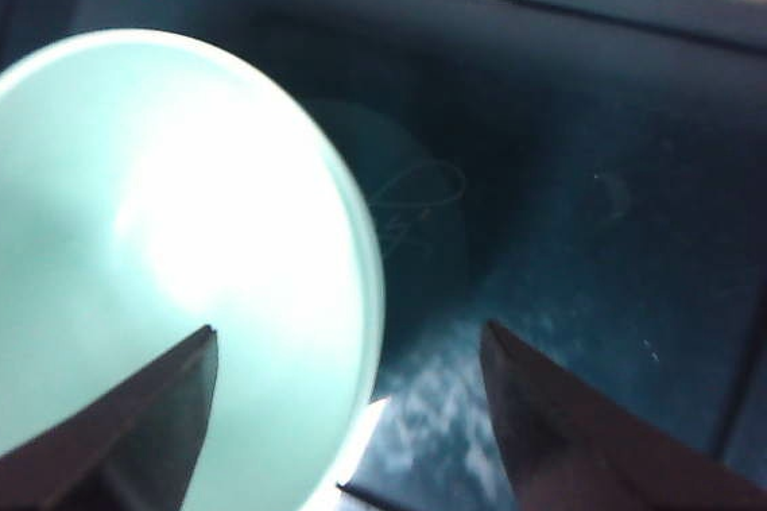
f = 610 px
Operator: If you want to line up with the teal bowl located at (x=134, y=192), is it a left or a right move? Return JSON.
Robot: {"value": "left"}
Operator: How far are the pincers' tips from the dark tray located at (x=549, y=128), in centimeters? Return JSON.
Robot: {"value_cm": 8}
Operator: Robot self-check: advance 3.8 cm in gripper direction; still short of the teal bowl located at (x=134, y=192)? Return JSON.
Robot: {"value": true}
